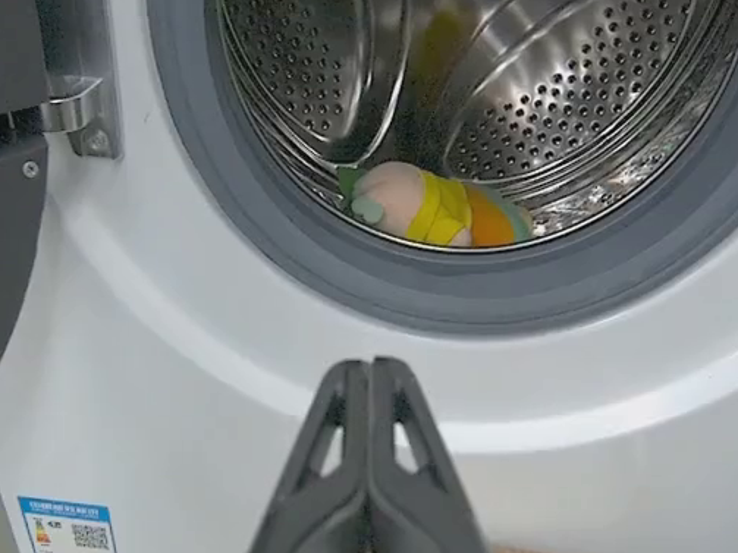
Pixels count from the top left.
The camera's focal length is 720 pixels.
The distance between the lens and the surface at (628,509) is 48 centimeters.
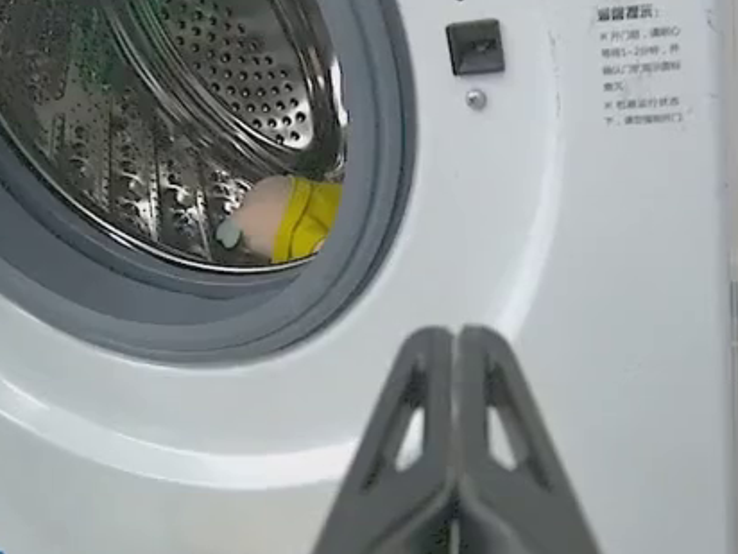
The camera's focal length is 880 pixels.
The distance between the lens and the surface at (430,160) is 40 centimeters.
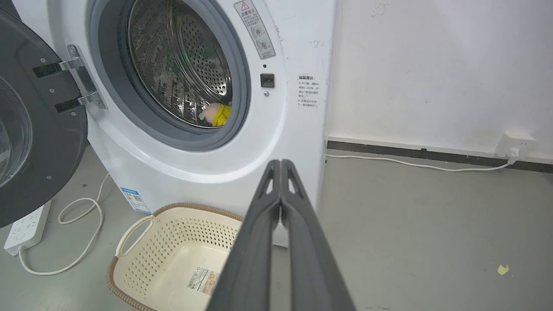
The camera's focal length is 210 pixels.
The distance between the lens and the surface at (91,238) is 67 centimeters.
